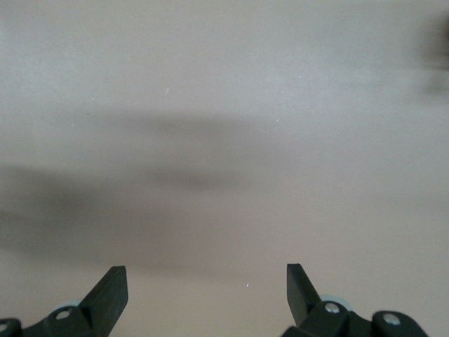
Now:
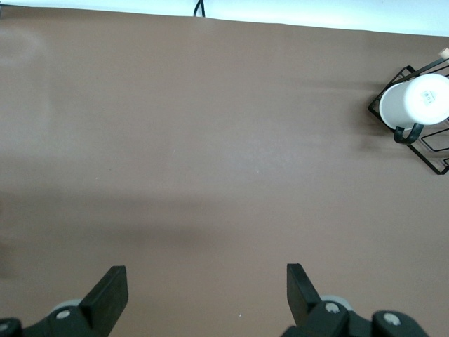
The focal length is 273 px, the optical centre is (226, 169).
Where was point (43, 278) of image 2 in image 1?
[29, 236]
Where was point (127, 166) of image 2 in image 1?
[108, 110]
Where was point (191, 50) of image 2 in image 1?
out of view
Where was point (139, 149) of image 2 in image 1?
[123, 88]
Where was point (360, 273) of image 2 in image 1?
[396, 249]
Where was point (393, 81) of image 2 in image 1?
out of view
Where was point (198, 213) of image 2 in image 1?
[200, 172]
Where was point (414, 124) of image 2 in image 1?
out of view
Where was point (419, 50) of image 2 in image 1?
out of view
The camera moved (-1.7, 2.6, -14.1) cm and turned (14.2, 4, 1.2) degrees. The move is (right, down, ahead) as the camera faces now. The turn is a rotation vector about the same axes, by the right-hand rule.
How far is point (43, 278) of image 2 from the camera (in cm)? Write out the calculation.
Same point in image 1: (29, 236)
Lens distortion: small
With the camera's turn undone = (29, 236) rotated by (-14.2, -4, -1.2) degrees = (-23, 326)
Disparity in x = -23 - 43 = -66 px
Pixels from centre = -23 - 226 = -249 px
Depth = (focal length × move right - pixels from centre × move ahead) / disparity = (273 × (-1.7) - (-249) × (-14.1)) / (-66) = (-464.1 - 3510.9) / (-66) = -3975 / (-66) = 60.2 cm
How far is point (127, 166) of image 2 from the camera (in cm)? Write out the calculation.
Same point in image 1: (108, 110)
Lens distortion: small
With the camera's turn undone = (108, 110) rotated by (-14.2, -4, -1.2) degrees = (87, 180)
Disparity in x = 87 - 127 = -40 px
Pixels from centre = 87 - 226 = -139 px
Depth = (focal length × move right - pixels from centre × move ahead) / disparity = (273 × (-1.7) - (-139) × (-14.1)) / (-40) = (-464.1 - 1959.9) / (-40) = -2424 / (-40) = 60.6 cm
